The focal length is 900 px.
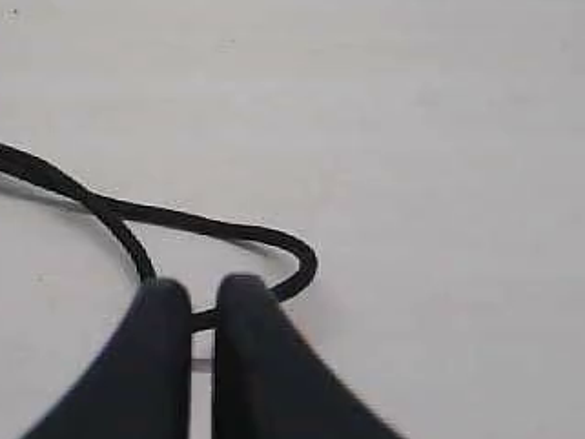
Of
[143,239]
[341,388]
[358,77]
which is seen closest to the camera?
[341,388]

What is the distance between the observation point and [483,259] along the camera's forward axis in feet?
1.377

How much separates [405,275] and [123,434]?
0.334 meters

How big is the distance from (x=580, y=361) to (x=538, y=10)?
1.065 feet

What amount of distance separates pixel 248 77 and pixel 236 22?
69 mm

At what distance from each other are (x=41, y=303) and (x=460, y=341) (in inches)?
6.68

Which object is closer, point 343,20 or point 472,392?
point 472,392

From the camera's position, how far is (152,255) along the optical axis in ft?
1.298

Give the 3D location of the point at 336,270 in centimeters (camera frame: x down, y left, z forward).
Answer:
(2.2, -1.9, 40.2)

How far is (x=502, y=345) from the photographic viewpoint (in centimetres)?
38.0

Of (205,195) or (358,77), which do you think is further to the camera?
(358,77)

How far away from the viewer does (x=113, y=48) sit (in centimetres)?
53.6

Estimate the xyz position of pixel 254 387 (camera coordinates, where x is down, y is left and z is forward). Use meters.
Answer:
(0.016, 0.004, 0.088)

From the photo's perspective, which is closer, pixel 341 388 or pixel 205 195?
pixel 341 388

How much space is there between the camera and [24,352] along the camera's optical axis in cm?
34.6

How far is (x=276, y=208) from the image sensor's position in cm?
43.1

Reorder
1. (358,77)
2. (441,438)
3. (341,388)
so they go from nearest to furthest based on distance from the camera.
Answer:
(341,388), (441,438), (358,77)

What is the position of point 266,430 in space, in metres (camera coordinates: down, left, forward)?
(0.018, 0.002, 0.080)

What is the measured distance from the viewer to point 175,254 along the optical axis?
1.306ft

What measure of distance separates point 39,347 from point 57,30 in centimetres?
26.7

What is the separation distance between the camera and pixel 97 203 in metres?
0.401

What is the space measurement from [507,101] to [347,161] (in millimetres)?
119

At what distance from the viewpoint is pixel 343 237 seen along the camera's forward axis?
0.420 metres
